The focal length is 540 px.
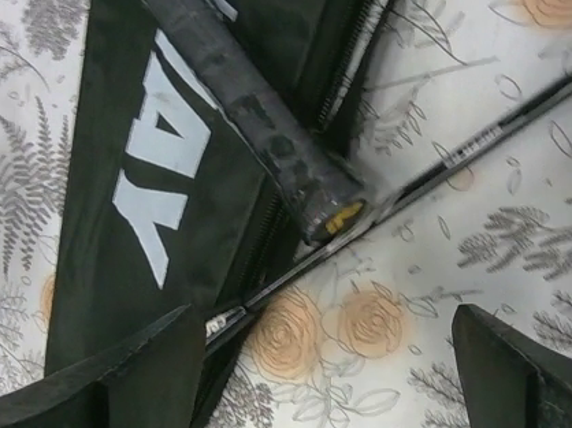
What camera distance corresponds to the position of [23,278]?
32.6 cm

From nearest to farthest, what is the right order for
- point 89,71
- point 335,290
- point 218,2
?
point 335,290, point 218,2, point 89,71

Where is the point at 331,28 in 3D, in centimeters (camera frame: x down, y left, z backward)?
(-7.0, -1.8, -20.6)

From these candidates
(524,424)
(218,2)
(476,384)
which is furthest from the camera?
(218,2)

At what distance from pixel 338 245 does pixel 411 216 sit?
0.095 feet

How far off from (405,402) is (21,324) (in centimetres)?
24.2

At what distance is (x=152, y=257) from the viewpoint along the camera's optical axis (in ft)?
0.836

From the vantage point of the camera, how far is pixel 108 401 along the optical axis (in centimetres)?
8.9

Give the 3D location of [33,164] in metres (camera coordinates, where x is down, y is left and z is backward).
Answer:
(-0.028, 0.144, -0.321)

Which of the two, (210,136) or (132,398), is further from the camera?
(210,136)

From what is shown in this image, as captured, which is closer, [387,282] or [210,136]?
[387,282]

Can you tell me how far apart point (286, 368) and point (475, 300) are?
0.282ft

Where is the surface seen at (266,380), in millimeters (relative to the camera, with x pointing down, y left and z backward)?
(72, 8, -229)

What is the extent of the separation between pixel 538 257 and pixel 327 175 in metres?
0.075

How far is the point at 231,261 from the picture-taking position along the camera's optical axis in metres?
0.229

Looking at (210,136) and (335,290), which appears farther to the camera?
(210,136)

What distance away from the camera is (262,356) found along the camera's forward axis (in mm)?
231

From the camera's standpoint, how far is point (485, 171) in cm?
18.1

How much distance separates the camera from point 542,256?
0.169 meters

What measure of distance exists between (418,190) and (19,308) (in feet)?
0.858

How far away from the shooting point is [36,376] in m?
0.319

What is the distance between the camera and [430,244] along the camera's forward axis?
0.191m
